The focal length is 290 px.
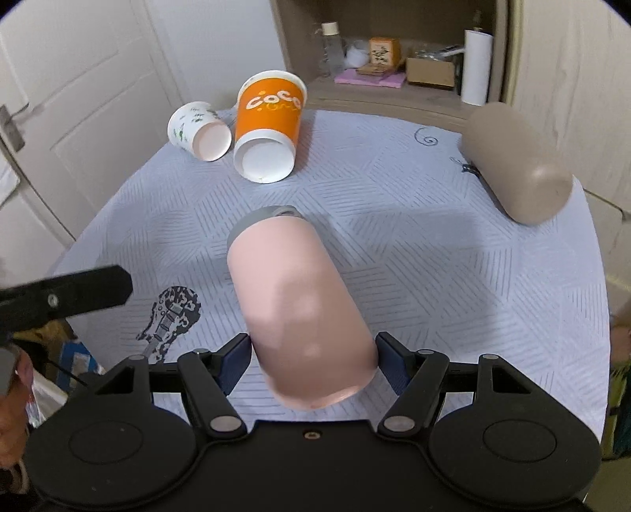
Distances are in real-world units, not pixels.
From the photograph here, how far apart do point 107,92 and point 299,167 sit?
4.184 ft

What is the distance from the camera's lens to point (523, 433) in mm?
44

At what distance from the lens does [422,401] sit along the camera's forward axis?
2.55 inches

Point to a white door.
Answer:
(75,102)

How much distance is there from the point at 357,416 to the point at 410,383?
0.100 metres

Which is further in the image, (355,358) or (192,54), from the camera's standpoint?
(192,54)

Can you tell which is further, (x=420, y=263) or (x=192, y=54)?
(x=192, y=54)

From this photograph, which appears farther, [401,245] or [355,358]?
[401,245]

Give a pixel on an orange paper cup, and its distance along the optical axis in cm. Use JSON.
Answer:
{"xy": [268, 126], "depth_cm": 25.9}

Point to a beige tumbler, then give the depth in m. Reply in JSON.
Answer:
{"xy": [513, 162], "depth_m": 0.184}

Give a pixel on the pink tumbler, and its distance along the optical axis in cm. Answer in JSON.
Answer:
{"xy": [300, 311], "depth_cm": 12.4}

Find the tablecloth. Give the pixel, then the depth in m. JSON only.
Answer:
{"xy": [434, 252], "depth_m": 0.214}

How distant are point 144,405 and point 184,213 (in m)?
0.270

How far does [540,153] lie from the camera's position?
0.165 m

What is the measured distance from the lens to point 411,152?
28.3 cm

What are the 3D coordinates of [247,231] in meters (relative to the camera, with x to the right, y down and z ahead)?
(-0.032, -0.021, 0.148)

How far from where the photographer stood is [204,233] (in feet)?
0.881

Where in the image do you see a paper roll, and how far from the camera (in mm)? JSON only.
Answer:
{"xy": [477, 67], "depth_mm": 448}

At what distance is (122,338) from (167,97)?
150.1 centimetres

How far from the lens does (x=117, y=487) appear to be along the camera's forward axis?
32 mm

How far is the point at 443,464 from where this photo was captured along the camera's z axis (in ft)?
0.138

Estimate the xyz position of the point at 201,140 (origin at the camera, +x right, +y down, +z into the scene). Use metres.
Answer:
(-0.130, -0.159, 0.309)

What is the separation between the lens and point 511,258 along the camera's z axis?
0.646ft
